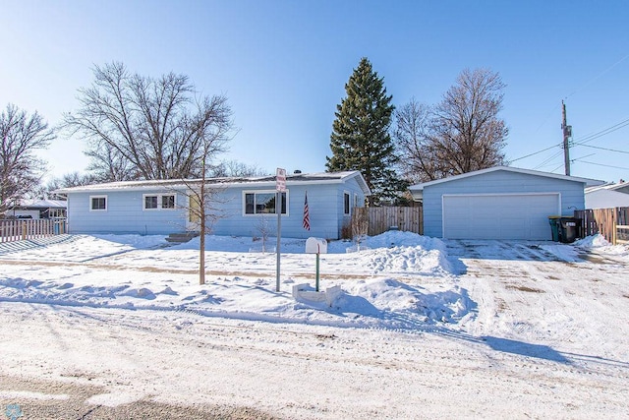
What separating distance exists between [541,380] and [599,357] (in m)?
1.00

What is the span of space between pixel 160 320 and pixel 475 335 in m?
4.07

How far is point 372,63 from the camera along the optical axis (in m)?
31.5

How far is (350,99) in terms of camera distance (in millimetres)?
31125

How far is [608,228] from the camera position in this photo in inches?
502

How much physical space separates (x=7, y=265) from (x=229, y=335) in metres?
9.79

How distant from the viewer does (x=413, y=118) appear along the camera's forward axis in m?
31.7

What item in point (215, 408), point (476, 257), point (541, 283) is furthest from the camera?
point (476, 257)

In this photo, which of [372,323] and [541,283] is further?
[541,283]

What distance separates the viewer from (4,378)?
316 centimetres

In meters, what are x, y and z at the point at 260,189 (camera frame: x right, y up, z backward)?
(-2.40, 0.93, -16.28)

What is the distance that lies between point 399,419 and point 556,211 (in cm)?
1618

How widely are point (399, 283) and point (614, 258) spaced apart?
26.2 ft

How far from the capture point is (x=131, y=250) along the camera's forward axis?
45.2ft

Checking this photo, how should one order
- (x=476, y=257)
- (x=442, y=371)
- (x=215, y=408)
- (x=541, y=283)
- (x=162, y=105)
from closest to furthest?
(x=215, y=408) < (x=442, y=371) < (x=541, y=283) < (x=476, y=257) < (x=162, y=105)

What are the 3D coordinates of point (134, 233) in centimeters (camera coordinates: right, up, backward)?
(-896, -117, -1802)

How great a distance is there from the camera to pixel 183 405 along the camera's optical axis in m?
2.71

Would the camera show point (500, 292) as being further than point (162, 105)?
No

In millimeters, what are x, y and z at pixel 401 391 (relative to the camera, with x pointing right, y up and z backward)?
(699, -1461, -2914)

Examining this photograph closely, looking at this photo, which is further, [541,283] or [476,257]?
[476,257]

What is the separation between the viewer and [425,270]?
8375 millimetres

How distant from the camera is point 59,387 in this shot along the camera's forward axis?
300cm

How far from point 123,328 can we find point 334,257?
23.7 ft
